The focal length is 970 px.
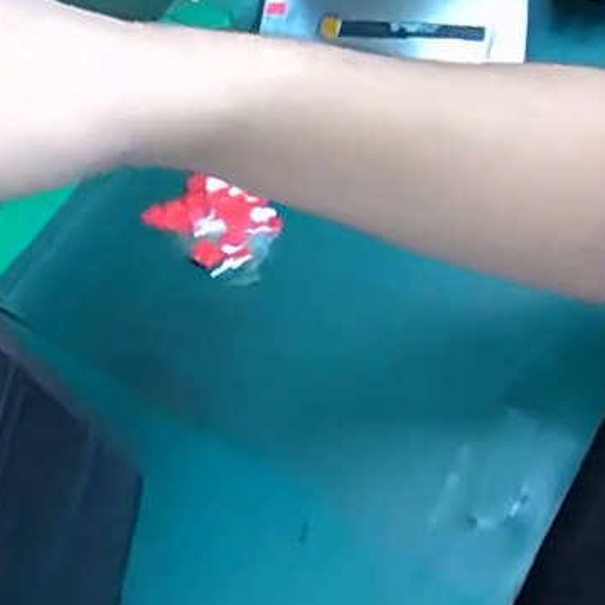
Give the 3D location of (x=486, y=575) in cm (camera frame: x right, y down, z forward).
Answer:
(8.4, 12.2, 45.8)

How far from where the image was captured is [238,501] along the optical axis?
48.8 cm

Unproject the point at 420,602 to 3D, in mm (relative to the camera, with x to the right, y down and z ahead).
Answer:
(54, 134, 461)

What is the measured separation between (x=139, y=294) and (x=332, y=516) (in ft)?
0.485

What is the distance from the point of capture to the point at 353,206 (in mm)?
336

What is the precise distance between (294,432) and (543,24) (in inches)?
10.86

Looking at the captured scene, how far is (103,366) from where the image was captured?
0.492m

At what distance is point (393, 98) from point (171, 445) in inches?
9.73

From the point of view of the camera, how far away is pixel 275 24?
556 mm

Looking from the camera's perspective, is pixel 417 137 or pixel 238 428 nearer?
pixel 417 137

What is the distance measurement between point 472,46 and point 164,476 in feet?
0.924

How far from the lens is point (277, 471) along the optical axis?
1.619 feet

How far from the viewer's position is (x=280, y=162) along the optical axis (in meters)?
0.304

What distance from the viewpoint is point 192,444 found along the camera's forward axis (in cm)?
49.3

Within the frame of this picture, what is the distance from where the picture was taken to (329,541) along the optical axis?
0.476m

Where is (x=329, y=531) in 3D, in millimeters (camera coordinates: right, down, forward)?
(13, 107, 478)

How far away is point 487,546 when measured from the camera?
0.463m

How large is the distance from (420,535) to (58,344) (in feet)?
0.645

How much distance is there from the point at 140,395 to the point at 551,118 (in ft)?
0.838
